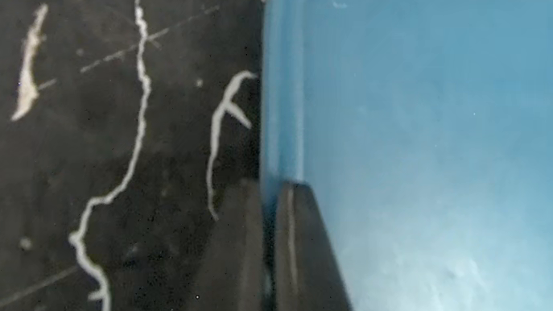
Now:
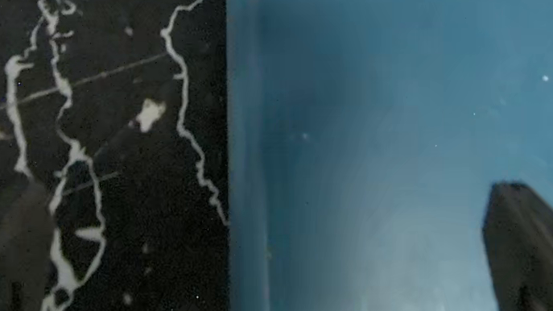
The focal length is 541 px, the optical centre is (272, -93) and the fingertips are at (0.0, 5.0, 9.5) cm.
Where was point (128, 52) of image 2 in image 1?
[25, 273]
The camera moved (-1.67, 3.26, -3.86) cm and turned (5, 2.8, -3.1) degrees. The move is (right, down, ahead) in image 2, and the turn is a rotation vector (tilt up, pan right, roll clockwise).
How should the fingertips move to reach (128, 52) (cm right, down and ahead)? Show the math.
In image 1: (25, 273)
Lens distortion: small
Without the rotation = (25, 273) rotated by (-5, -2.8, 3.1) degrees = (-49, 341)
Shift in y = 341 − 52 = 289 px
Pixels from centre = 341 − (-93) = 434 px
Depth = (focal length × move down − pixels from centre × move ahead) ÷ shift = (541 × 3.26 − 434 × (-3.86)) ÷ 289 = (1763.66 − (-1675.24)) ÷ 289 = 3438.9 ÷ 289 = 11.9 cm
Right of the camera ≈ -3.2 cm
Down from the camera ≈ 3.0 cm
Offset = (right, down, depth) − fingertips = (-3.2, 3.0, 11.9) − (0.0, 5.0, 9.5) = (-3.2, -2.0, 2.4) cm
Is that point where the fingertips would close? no
